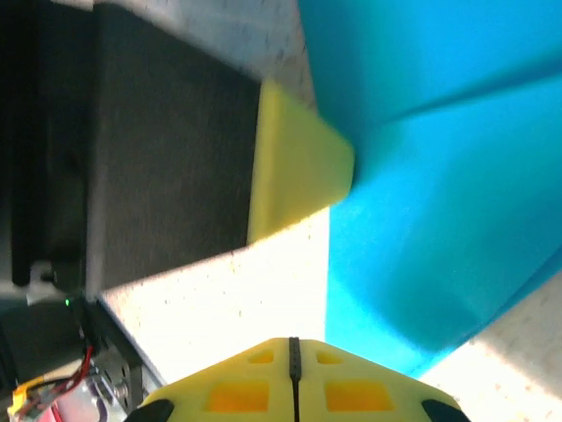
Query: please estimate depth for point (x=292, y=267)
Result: About 141 mm from the camera.
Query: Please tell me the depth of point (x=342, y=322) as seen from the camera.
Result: Looks like 128 mm.
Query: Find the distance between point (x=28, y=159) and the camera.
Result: Somewhere near 82 mm.
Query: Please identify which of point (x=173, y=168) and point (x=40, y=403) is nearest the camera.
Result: Point (x=173, y=168) is closer.
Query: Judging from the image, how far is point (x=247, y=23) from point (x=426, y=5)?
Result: Best guess: 64 mm.
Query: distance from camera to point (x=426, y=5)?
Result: Depth: 87 mm.
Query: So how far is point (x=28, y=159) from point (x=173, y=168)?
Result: I get 32 mm.
